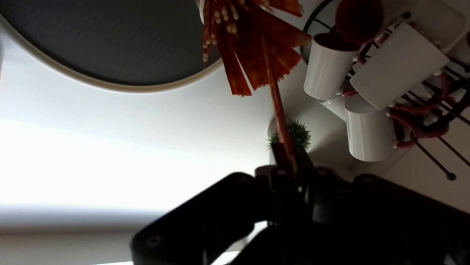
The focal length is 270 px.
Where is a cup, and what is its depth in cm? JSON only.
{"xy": [407, 60], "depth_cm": 39.7}
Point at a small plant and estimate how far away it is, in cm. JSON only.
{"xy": [299, 133], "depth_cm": 71.4}
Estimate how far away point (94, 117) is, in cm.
55.9
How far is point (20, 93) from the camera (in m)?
0.475
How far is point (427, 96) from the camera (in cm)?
44.1
